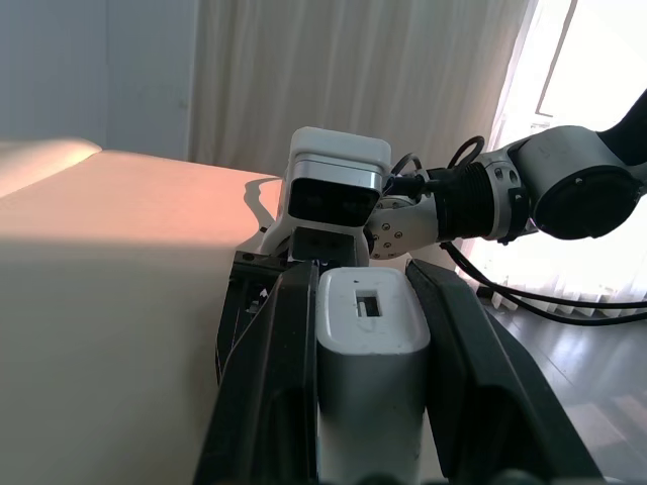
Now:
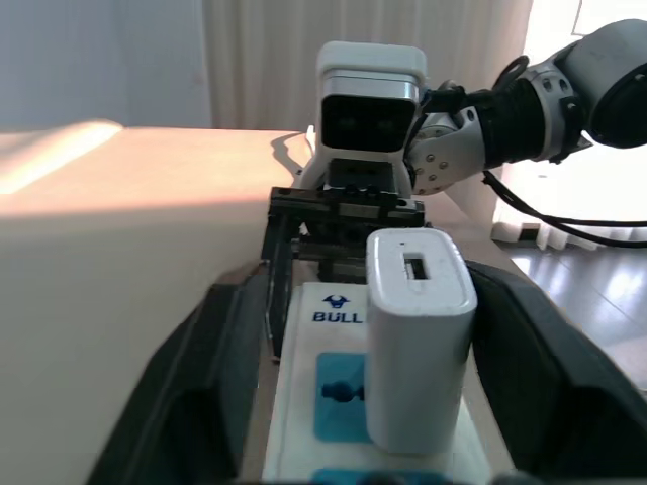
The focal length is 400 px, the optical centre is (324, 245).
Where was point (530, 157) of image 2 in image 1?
[480, 235]
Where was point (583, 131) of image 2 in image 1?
[530, 218]
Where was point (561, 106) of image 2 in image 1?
[509, 196]
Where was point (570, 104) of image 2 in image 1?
[517, 195]
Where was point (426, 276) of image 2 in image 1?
moved
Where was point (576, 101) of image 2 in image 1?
[523, 193]
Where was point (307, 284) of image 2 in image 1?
hidden
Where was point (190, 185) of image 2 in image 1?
[160, 219]
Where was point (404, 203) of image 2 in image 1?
moved
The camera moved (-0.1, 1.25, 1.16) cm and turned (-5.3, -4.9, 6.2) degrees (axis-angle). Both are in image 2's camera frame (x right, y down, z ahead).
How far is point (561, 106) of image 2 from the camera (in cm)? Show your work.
In image 1: (509, 196)
Lens distortion: small
Without the rotation = (509, 196) rotated by (5.3, 4.9, -6.2) degrees = (547, 132)
Disparity in y = 132 - 106 = 26 px
Pixels from centre = 132 - 245 = -113 px
Depth = (focal length * move down - pixels from centre * move ahead) / disparity = (400 * 1.25 - (-113) * 1.16) / 26 = (500 - (-131.08)) / 26 = 631.08 / 26 = 24.3 cm
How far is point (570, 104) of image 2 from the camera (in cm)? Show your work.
In image 1: (517, 195)
Lens distortion: small
Without the rotation = (517, 195) rotated by (5.3, 4.9, -6.2) degrees = (556, 130)
Disparity in y = 130 - 104 = 26 px
Pixels from centre = 130 - 245 = -115 px
Depth = (focal length * move down - pixels from centre * move ahead) / disparity = (400 * 1.25 - (-115) * 1.16) / 26 = (500 - (-133.4)) / 26 = 633.4 / 26 = 24.4 cm
